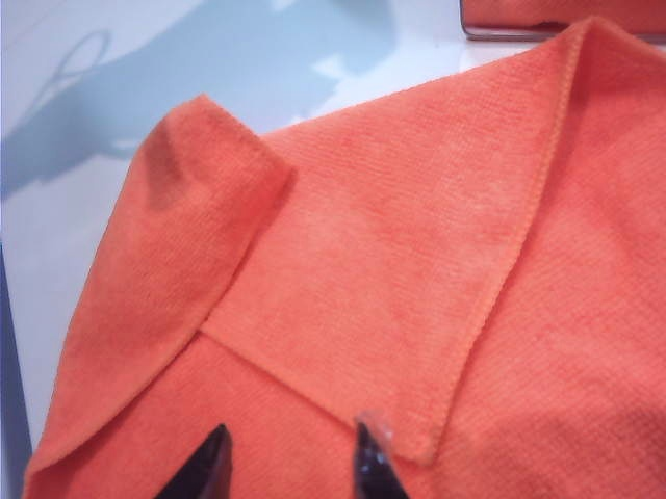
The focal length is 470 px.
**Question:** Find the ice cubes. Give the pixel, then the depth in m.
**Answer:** I don't see the ice cubes anywhere in the frame.

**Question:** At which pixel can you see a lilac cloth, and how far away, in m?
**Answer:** No lilac cloth in view, so I can't say.

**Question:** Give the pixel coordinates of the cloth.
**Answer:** (395, 261)

